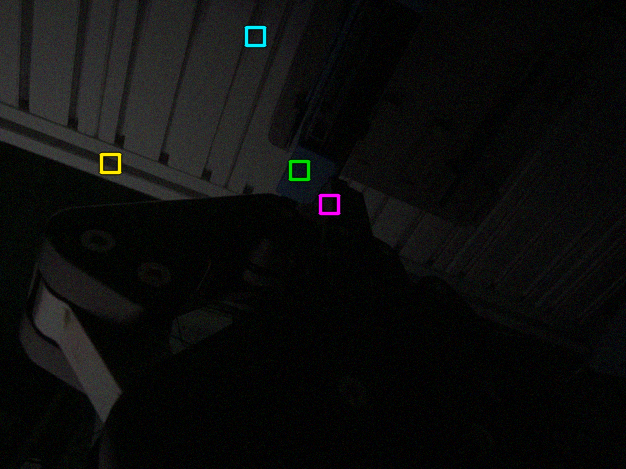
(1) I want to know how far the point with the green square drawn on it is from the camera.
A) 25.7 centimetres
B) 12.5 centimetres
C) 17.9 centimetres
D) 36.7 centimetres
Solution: C) 17.9 centimetres
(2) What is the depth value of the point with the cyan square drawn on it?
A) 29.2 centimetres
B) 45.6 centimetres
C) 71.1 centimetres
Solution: A) 29.2 centimetres
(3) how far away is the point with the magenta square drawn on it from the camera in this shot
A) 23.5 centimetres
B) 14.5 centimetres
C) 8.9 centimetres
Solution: B) 14.5 centimetres
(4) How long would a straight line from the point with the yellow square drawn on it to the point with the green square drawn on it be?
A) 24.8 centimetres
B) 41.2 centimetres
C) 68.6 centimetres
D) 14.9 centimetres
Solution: A) 24.8 centimetres
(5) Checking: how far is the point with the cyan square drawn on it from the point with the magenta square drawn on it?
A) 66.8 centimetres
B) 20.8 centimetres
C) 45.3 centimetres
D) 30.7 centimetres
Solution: B) 20.8 centimetres
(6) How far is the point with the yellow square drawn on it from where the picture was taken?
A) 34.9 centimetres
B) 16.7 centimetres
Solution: A) 34.9 centimetres
